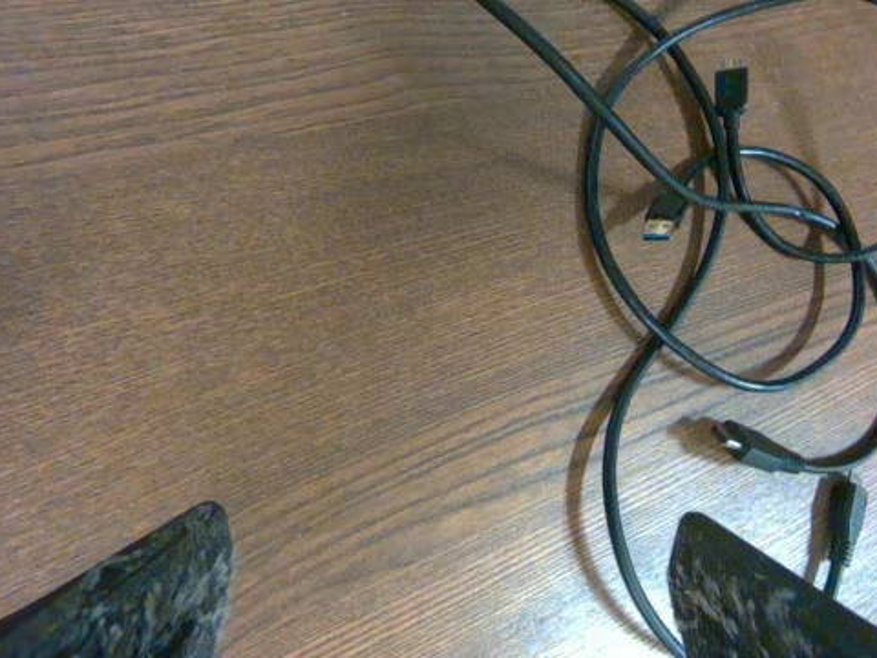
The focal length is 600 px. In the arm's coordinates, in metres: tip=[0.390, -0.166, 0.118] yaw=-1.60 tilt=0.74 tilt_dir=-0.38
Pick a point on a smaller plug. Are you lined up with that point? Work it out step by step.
Smaller plug: at (751, 448)
Where the gripper would land if lowered straight down: (350, 498)
Error right in the image ≈ 0.177 m
Error up in the image ≈ 0.021 m
Image right, in the arm's axes = (cos(yaw), sin(yaw)) = (cos(-1.60), sin(-1.60)) = (-0.029, -1.000)
Image up, in the arm's axes = (-sin(yaw), cos(yaw)) = (1.000, -0.029)
Move = error right × image right + error up × image up = 0.177 × (-0.029, -1.000) + 0.021 × (1.000, -0.029) = (0.016, -0.178) m
New position = tip + move = (0.390, -0.166) + (0.016, -0.178) = (0.406, -0.344) m
Length of the move = √(0.016² + (-0.178)²) = 0.179 m
Lined up (within 0.02 m)? 0.179 ≥ 0.02, so no
